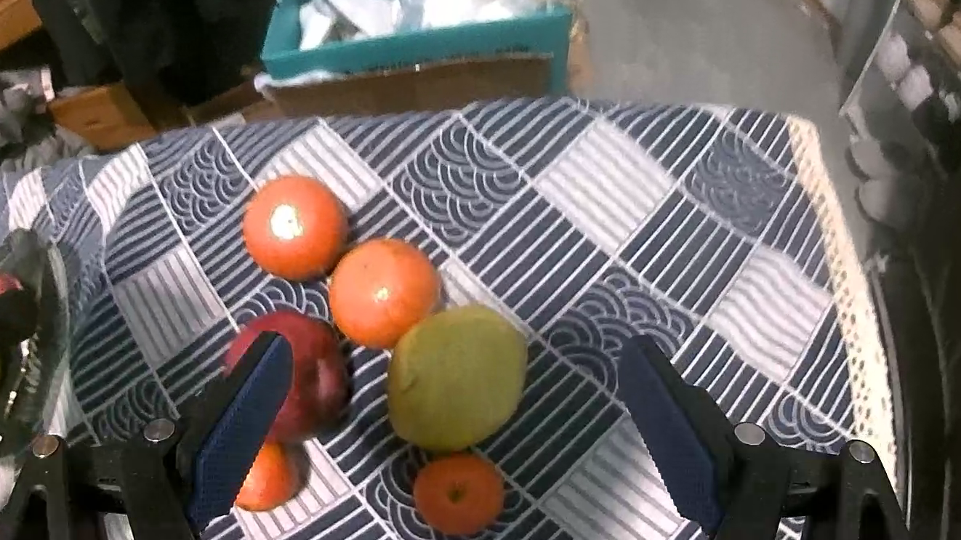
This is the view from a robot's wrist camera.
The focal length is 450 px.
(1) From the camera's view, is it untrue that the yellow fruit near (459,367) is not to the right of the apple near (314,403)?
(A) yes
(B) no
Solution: A
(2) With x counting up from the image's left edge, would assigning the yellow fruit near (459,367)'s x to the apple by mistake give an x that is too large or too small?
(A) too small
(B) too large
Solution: B
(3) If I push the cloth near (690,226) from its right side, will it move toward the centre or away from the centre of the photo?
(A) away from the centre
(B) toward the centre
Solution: B
